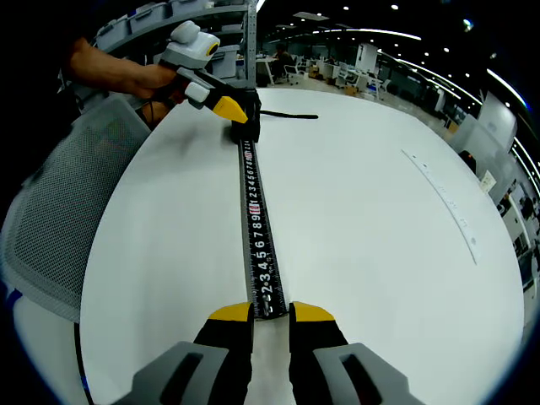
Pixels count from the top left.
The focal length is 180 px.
Input: How wide do my fingers need to spread to hold the tape measure at [259, 252], in millimetres? No need to be exact. Just the number.
Output: 25
Input: The tape measure at [259, 252] — depth, in millimetres? No need to be exact. Just the number.
Output: 149
